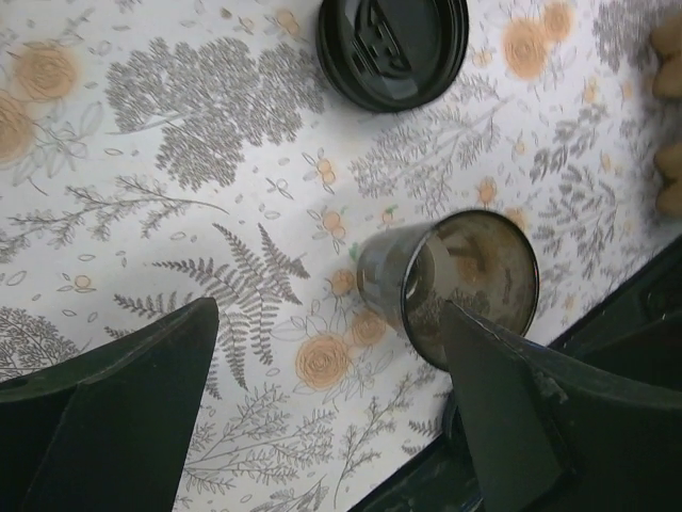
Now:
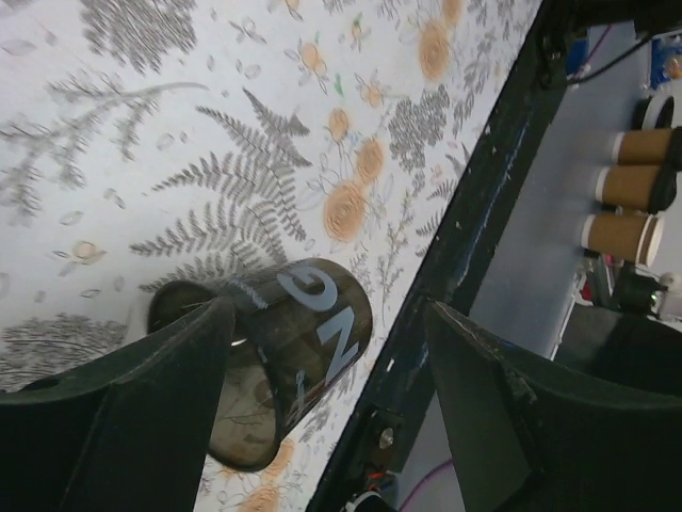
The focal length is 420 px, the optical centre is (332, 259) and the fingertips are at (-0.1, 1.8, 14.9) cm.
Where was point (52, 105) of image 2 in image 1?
[114, 187]
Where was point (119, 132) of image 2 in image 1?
[148, 218]
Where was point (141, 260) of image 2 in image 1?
[117, 309]
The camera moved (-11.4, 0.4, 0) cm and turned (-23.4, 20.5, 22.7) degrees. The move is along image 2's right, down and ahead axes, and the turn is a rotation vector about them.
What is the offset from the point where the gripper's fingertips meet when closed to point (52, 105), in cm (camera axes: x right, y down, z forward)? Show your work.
Match in image 1: (114, 187)
Lens distortion: small
Corrected for the turn = (114, 187) rotated by (23.4, -20.5, -22.7) degrees = (-255, 112)
Shift in x = -255 - 52 = -307 px
Pixels from centre = -255 - 332 = -587 px
Depth = (focal length * move right - pixels from centre * move ahead) / shift = (420 * (-11.4) - (-587) * 0) / (-307) = (-4788 - 0) / (-307) = -4788 / (-307) = 15.6 cm
Right of the camera ≈ -10.6 cm
Down from the camera ≈ -5.8 cm
Offset = (right, down, depth) - fingertips = (-10.6, -5.8, 15.6) - (-0.1, 1.8, 14.9) = (-10.5, -7.6, 0.7) cm
Is that point where the fingertips would close? no
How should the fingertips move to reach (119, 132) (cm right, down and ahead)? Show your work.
Match in image 1: (148, 218)
Lens distortion: small
Corrected for the turn = (148, 218) rotated by (23.4, -20.5, -22.7) degrees = (-155, 139)
Shift in x = -155 - 119 = -274 px
Pixels from centre = -155 - 332 = -487 px
Depth = (focal length * move right - pixels from centre * move ahead) / shift = (420 * (-11.4) - (-487) * 0) / (-274) = (-4788 - 0) / (-274) = -4788 / (-274) = 17.5 cm
Right of the camera ≈ -9.0 cm
Down from the camera ≈ -5.4 cm
Offset = (right, down, depth) - fingertips = (-9.0, -5.4, 17.5) - (-0.1, 1.8, 14.9) = (-8.9, -7.2, 2.6) cm
Is that point where the fingertips would close? no
